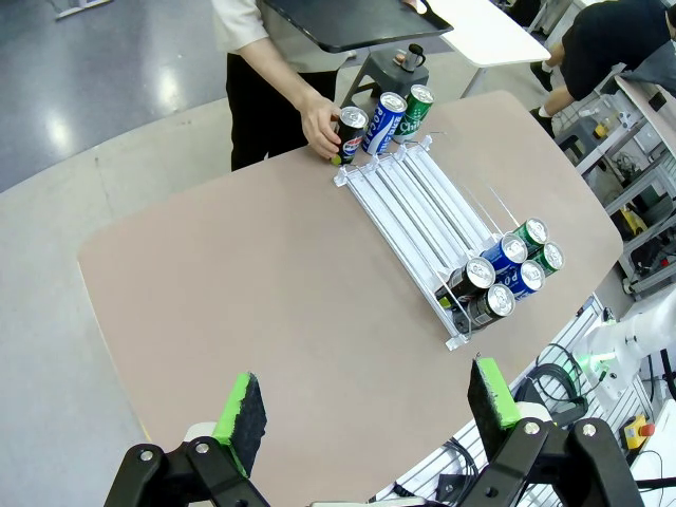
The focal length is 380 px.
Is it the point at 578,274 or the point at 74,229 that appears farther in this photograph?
the point at 74,229

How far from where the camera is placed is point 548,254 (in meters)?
0.581

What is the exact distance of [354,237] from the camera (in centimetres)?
67.1

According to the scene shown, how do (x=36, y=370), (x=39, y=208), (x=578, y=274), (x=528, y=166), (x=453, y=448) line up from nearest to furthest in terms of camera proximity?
(x=453, y=448) → (x=578, y=274) → (x=528, y=166) → (x=36, y=370) → (x=39, y=208)

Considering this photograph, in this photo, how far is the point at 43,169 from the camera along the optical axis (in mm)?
1482

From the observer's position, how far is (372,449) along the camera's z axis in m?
0.535

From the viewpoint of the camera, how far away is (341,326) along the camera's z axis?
603 millimetres

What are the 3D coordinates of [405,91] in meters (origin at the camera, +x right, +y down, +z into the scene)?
(0.326, -0.795, 1.695)

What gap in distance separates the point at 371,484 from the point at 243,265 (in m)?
0.400

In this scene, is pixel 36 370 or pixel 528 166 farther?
pixel 36 370

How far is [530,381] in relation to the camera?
2.559ft

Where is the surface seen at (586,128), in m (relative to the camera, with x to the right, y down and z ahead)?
(1.601, -0.828, 1.988)

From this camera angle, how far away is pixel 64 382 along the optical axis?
1164mm

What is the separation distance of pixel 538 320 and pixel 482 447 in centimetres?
29.7

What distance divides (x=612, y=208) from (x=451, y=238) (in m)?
1.990

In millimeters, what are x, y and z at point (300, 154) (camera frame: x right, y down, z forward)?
(-70, -197, 715)

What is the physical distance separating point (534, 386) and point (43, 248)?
73.98 inches

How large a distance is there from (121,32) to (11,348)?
6.819 ft

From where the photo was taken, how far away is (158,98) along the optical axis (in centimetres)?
180.3

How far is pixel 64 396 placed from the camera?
1.143 m

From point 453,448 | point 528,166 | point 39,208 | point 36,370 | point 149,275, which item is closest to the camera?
point 149,275

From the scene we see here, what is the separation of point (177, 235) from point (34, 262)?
1.278 meters

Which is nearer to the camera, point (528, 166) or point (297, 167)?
point (297, 167)
